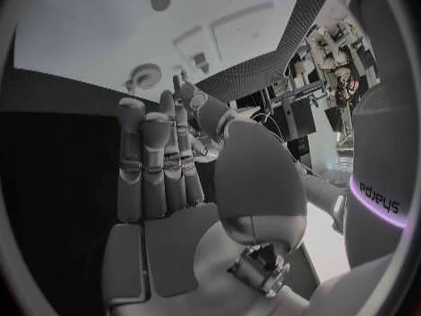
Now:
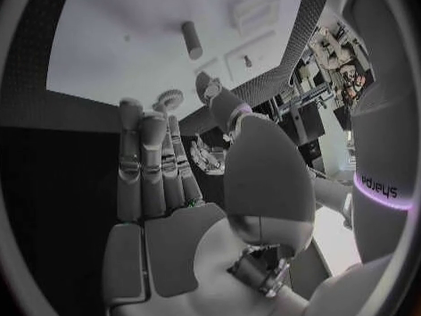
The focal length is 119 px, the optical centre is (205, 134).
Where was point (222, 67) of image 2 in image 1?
[208, 41]
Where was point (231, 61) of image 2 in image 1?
[219, 32]
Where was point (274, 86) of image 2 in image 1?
[268, 74]
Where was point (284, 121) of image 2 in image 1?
[275, 114]
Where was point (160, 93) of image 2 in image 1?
[132, 68]
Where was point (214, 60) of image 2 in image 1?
[197, 29]
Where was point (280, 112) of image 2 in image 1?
[272, 104]
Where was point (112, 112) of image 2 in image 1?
[82, 91]
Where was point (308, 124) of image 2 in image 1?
[299, 120]
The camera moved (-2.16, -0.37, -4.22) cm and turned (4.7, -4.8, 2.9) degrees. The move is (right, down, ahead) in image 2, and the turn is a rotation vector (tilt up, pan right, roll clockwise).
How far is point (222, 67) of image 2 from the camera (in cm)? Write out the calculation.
In image 1: (208, 41)
Lens distortion: too large to triangulate
Estimated depth ≈ 24.0 cm
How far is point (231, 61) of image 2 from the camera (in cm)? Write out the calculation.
In image 1: (219, 32)
Lens distortion: too large to triangulate
Estimated depth ≈ 22.8 cm
